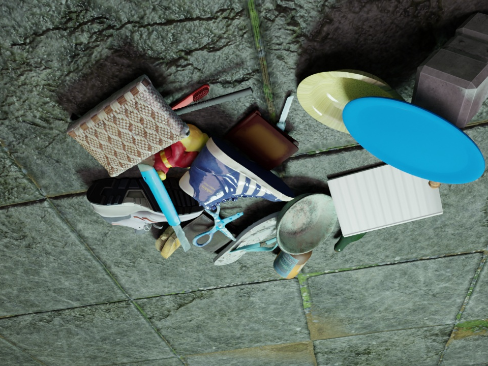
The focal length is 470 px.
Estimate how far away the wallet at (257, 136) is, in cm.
86.2
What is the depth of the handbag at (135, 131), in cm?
78.6
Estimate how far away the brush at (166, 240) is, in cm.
105.0
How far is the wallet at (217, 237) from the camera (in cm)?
109.5
